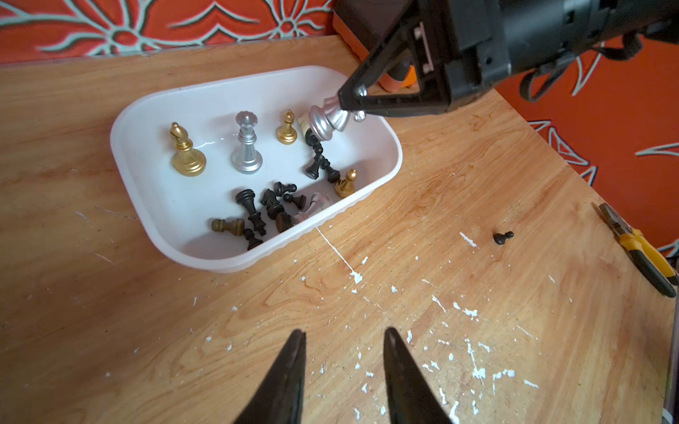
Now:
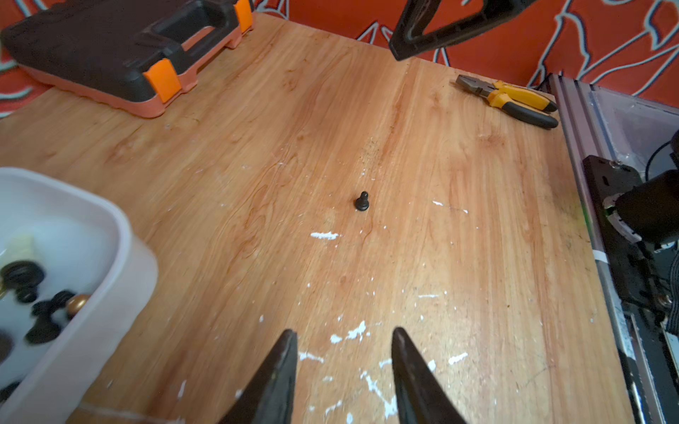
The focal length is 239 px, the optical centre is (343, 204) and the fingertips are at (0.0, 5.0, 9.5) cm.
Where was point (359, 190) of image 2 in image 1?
[500, 229]
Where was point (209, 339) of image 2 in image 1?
[385, 245]
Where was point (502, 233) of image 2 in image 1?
[592, 335]
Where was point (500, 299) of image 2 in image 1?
[574, 375]
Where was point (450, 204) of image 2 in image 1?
[560, 286]
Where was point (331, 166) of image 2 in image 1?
[485, 199]
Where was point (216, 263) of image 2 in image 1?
[399, 206]
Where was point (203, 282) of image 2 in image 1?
[390, 210]
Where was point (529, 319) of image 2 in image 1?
[591, 405]
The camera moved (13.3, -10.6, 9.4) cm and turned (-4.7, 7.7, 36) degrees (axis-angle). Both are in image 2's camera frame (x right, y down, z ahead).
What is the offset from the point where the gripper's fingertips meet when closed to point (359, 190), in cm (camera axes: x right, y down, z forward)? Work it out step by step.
In image 1: (500, 229)
Lens distortion: small
Without the rotation = (500, 229) rotated by (4.7, -7.7, -36) degrees = (441, 128)
Parallax in x = 441 - 359 = 82 px
Pixels from centre = 441 - 343 = 98 px
Depth = (focal length * move right - pixels from centre * move ahead) / parallax = (239 * 13.3 - 98 * 9.4) / 82 = (3178.7 - 921.2) / 82 = 2257.5 / 82 = 27.5 cm
Right of the camera = (x - centre x) * depth / focal length = (359 - 343) * 27.5 / 239 = 1.8 cm
Down from the camera = (y - centre y) * depth / focal length = (190 - 204) * 27.5 / 239 = -1.6 cm
Offset = (right, down, depth) - fingertips = (1.8, -1.6, 27.5) - (0.0, 5.0, 9.5) = (1.8, -6.6, 18.0) cm
Between the fingers? no
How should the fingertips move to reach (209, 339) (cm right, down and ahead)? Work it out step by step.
In image 1: (385, 245)
Lens distortion: small
Without the rotation = (385, 245) rotated by (4.7, -7.7, -36) degrees = (364, 204)
Parallax in x = 364 - 209 = 155 px
Pixels from centre = 364 - 343 = 21 px
Depth = (focal length * move right - pixels from centre * move ahead) / parallax = (239 * 13.3 - 21 * 9.4) / 155 = (3178.7 - 197.4) / 155 = 2981.3 / 155 = 19.2 cm
Right of the camera ≈ -10.8 cm
Down from the camera ≈ 10.2 cm
Offset = (right, down, depth) - fingertips = (-10.8, 10.2, 19.2) - (0.0, 5.0, 9.5) = (-10.8, 5.2, 9.7) cm
Between the fingers? no
